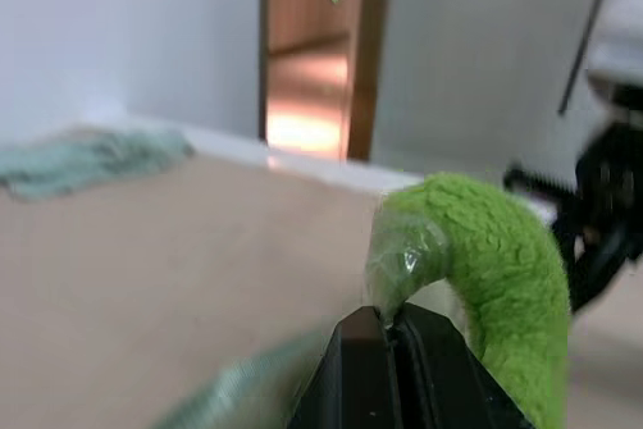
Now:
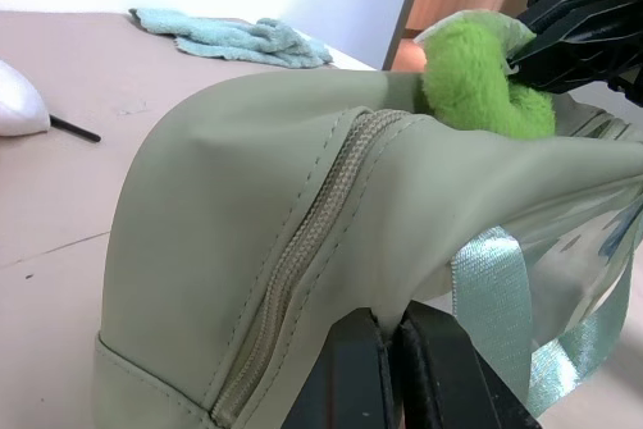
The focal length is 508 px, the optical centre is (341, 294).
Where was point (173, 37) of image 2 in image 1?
[5, 184]
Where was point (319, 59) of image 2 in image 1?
[178, 154]
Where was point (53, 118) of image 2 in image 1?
out of view
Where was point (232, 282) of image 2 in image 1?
out of view
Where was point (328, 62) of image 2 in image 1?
[190, 153]
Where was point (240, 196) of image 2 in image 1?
out of view
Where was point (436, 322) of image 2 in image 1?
on the gripper
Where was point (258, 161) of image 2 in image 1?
out of view
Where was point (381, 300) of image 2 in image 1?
moved
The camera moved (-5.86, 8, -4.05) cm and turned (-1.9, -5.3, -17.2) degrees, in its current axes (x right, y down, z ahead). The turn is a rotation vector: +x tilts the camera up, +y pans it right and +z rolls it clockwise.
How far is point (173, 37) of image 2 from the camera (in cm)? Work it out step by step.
Same point in image 1: (5, 184)
Lens distortion: small
Without the rotation = (5, 184) rotated by (1.9, 5.3, 17.2) degrees = (112, 88)
Parallax in x = 112 − 173 = -61 px
Pixels from centre = 112 − 341 = -229 px
Depth = (focal length × move right − pixels from centre × move ahead) / parallax = (508 × (-5.86) − (-229) × (-4.05)) / (-61) = (-2976.88 − 927.45) / (-61) = -3904.33 / (-61) = 64.0 cm
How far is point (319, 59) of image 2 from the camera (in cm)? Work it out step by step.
Same point in image 1: (178, 154)
Lens distortion: small
Without the rotation = (178, 154) rotated by (1.9, 5.3, 17.2) degrees = (276, 104)
Parallax in y = 104 − 59 = 45 px
Pixels from centre = 104 − 294 = -190 px
Depth = (focal length × move down − pixels from centre × move ahead) / parallax = (508 × 8 − (-190) × (-4.05)) / 45 = (4064 − 769.5) / 45 = 3294.5 / 45 = 73.2 cm
